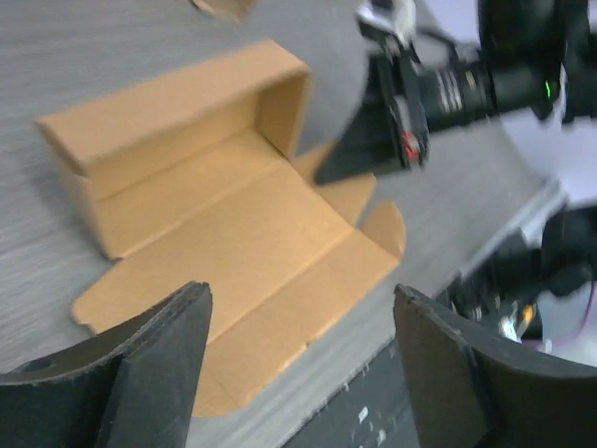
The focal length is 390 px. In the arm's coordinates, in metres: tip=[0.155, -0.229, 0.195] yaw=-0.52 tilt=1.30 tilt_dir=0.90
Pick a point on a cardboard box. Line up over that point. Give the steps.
Cardboard box: at (183, 182)
Spot straight below the gripper: (189, 347)
Gap right in the image ≈ -0.022 m
Gap up in the image ≈ 0.130 m
Image right, in the arm's axes = (cos(yaw), sin(yaw)) = (cos(-0.52), sin(-0.52)) = (0.868, -0.497)
Image up, in the arm's axes = (-sin(yaw), cos(yaw)) = (0.497, 0.868)
Move = gap right * image right + gap up * image up = -0.022 * (0.868, -0.497) + 0.130 * (0.497, 0.868) = (0.046, 0.124) m
New position = tip + move = (0.155, -0.229) + (0.046, 0.124) = (0.201, -0.105) m
Distance to move = sqrt(0.046^2 + 0.124^2) = 0.132 m
Lined up to begin with (within 0.02 m)? 0.132 >= 0.02, so no
